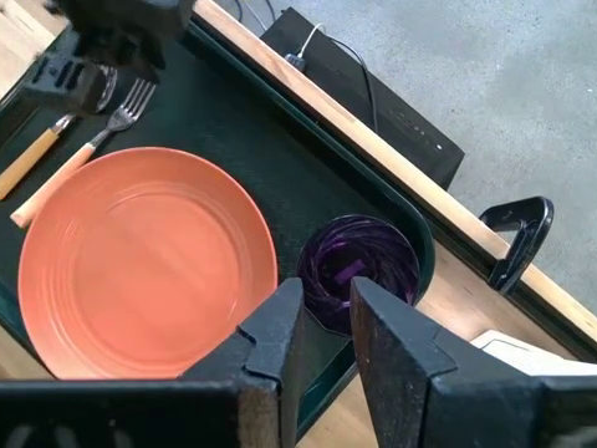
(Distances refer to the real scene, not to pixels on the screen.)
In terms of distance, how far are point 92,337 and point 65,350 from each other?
26 millimetres

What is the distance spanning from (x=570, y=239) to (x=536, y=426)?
4.752 ft

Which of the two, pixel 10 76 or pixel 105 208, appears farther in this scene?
pixel 10 76

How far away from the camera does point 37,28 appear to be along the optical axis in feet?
1.437

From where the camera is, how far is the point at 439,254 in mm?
402

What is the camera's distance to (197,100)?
16.65 inches

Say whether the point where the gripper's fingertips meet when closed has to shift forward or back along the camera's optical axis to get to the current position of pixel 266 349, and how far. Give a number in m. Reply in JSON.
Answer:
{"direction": "back", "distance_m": 0.044}

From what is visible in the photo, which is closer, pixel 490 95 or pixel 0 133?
pixel 0 133

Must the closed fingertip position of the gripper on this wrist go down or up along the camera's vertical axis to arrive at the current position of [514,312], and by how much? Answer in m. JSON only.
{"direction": "down", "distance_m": 0.069}

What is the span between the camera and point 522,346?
1.176 ft

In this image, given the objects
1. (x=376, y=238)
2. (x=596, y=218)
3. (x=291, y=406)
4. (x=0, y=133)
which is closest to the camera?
(x=291, y=406)

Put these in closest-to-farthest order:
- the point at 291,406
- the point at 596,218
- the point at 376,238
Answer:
the point at 291,406 < the point at 376,238 < the point at 596,218

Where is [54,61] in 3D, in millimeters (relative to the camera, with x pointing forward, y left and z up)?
(278, 172, 114)

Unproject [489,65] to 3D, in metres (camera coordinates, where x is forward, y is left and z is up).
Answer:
(1.297, -0.614, 0.511)

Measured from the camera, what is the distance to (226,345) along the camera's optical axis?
0.219ft

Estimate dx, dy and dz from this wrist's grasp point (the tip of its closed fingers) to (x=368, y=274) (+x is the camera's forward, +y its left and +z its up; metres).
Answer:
(0.292, -0.061, -0.031)

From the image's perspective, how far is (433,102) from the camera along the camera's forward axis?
1291 mm

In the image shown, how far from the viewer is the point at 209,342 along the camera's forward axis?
39.8 centimetres

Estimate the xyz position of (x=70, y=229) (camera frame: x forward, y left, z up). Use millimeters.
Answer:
(398, 229, -6)

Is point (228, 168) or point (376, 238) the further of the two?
point (228, 168)

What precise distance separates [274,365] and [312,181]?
359mm

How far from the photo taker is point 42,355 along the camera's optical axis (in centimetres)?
37.2

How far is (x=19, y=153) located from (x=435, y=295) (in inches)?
18.14

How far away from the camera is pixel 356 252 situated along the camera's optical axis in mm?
396

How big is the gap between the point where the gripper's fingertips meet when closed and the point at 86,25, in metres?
0.293

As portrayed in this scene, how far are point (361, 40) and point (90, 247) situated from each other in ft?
3.884

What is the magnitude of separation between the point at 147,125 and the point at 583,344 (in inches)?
19.12
